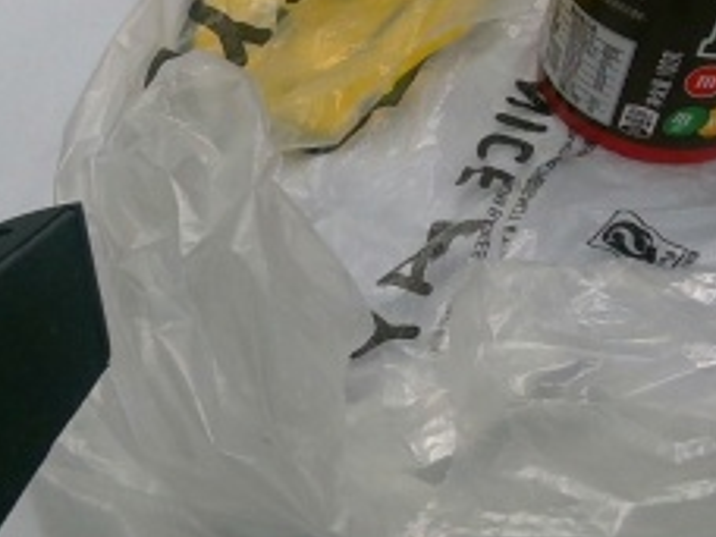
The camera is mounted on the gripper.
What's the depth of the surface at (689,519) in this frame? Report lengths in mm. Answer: 87 mm
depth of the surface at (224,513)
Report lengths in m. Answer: 0.124 m
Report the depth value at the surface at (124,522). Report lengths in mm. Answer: 133 mm
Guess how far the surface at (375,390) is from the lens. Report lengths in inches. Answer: 5.1 in
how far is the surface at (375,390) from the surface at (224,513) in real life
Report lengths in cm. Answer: 3.4 cm
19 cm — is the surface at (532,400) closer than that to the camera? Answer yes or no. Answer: yes
